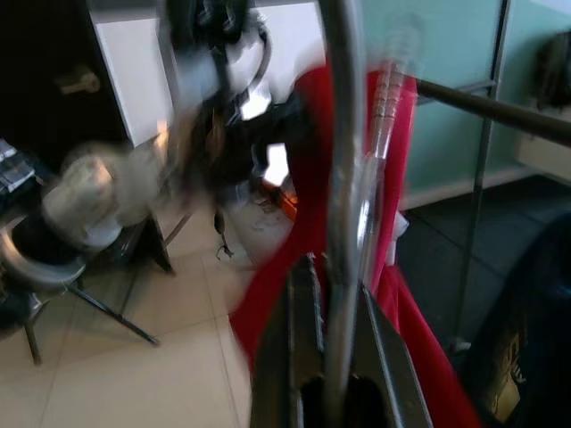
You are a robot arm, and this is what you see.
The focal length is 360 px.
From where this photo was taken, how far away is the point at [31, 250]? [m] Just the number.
0.309
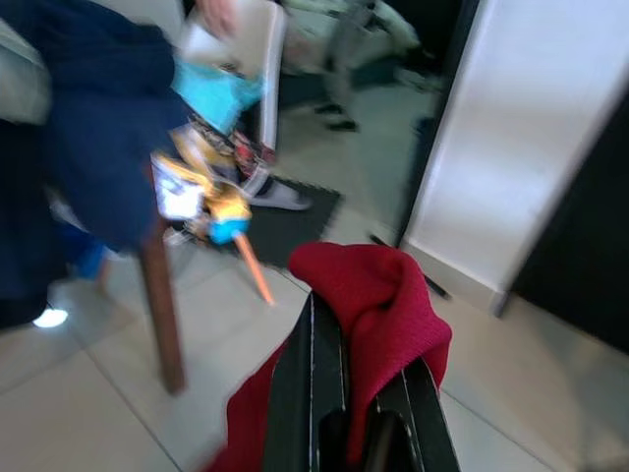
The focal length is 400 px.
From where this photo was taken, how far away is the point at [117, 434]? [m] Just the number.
0.872
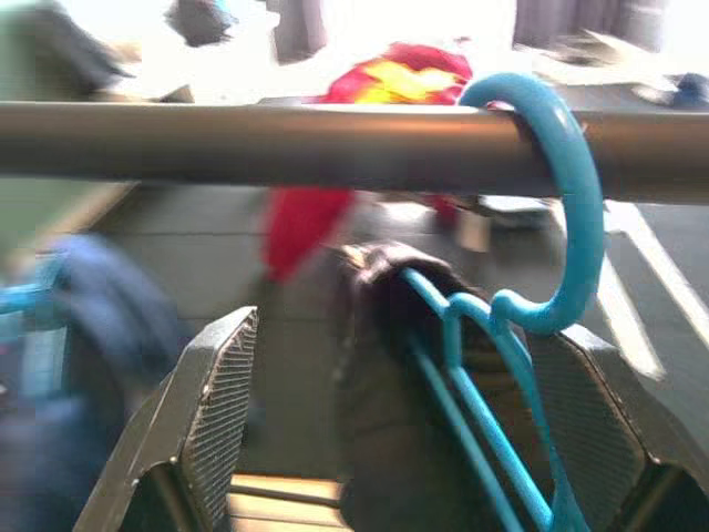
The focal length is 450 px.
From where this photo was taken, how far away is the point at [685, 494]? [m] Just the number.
0.066
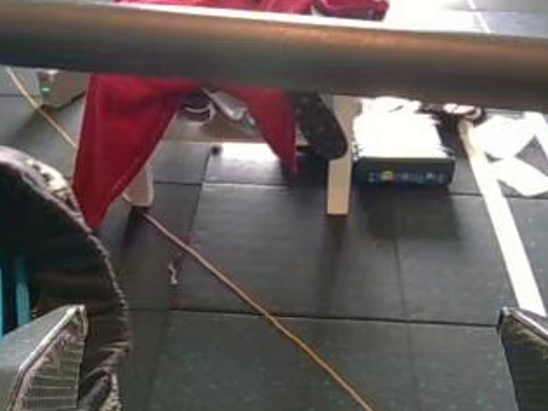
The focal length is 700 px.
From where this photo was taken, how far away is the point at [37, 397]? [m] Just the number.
0.085
